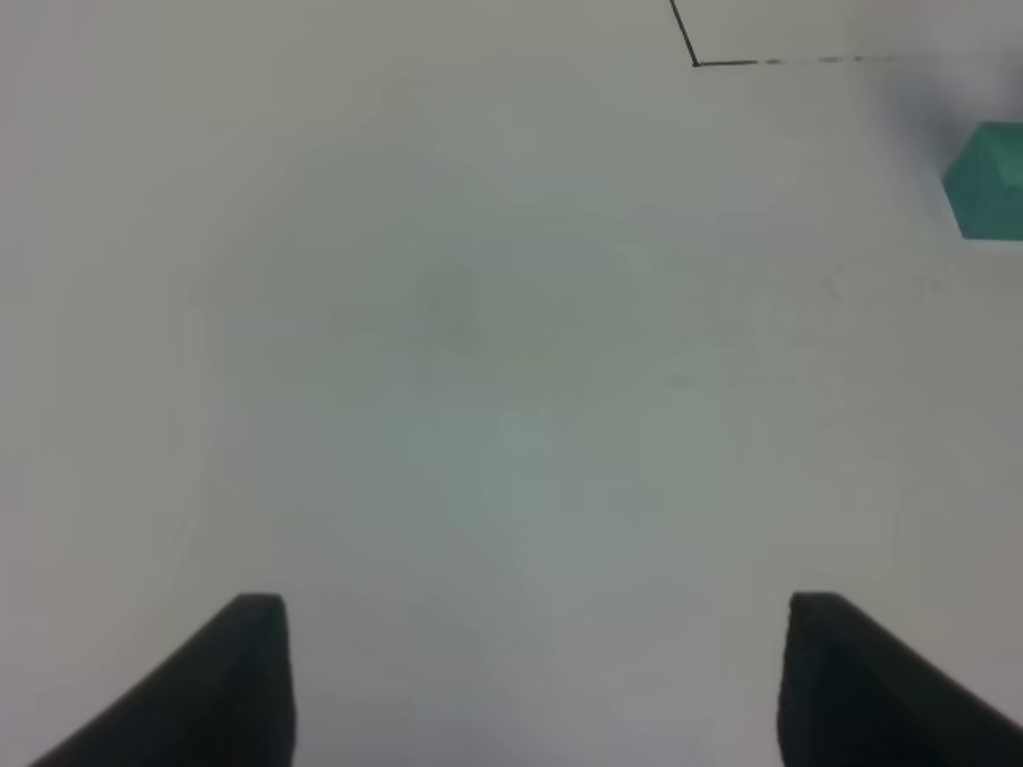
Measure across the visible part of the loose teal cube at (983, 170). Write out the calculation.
True size ≈ 5.5 cm
Opposite edges: (983, 123), (983, 240)
Size in the image = 240 − 123 = 117 px
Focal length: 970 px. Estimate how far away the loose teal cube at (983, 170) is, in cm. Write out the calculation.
Distance = focal length × true size ÷ size in the image = 970 × 5.5 ÷ 117 = 45.6 cm
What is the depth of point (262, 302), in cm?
42.1
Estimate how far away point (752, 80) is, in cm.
52.1
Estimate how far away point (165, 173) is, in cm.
45.5
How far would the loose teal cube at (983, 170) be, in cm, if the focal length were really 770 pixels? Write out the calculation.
Distance = focal length × true size ÷ size in the image = 770 × 5.5 ÷ 117 = 36.2 cm
